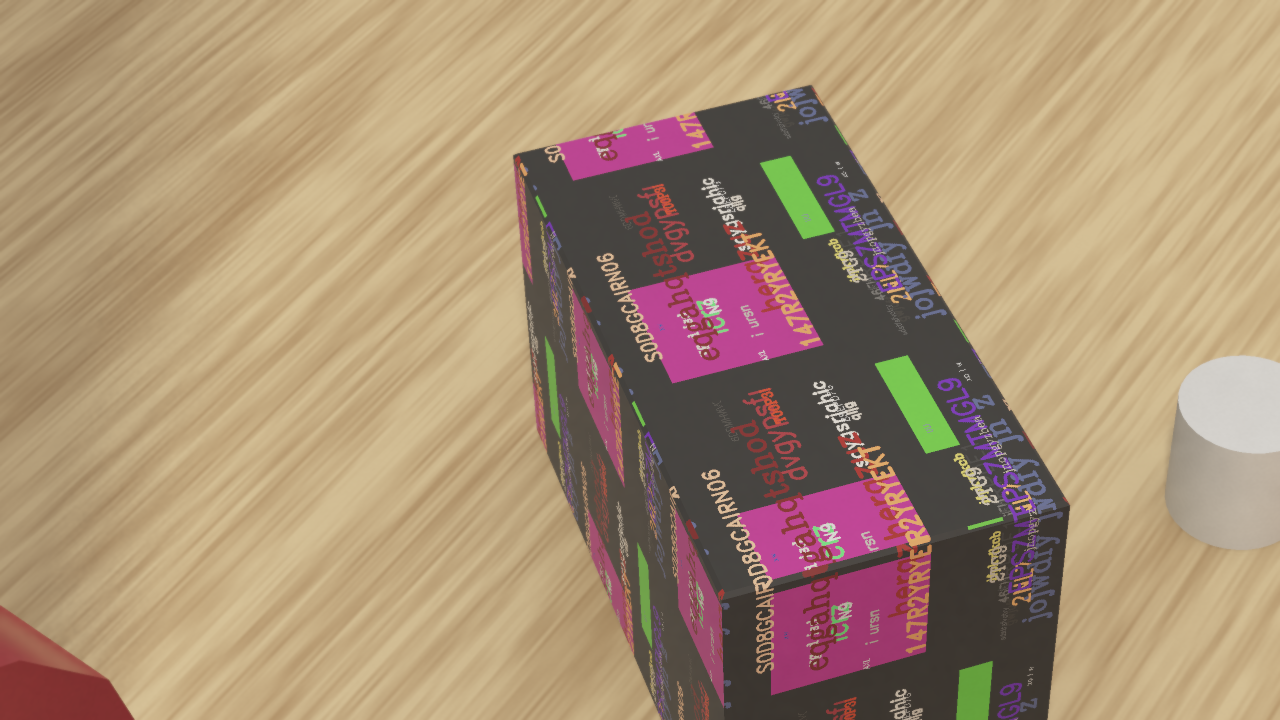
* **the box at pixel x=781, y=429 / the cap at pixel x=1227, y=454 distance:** 4.3 inches.
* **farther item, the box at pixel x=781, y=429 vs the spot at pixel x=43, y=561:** The spot at pixel x=43, y=561.
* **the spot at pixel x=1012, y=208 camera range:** 24.9 inches.
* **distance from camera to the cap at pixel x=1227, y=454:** 21.1 inches.
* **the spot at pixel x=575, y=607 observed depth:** 21.6 inches.
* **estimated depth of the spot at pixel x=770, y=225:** 20.2 inches.
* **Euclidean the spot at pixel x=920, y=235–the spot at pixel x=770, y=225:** 4.7 inches.
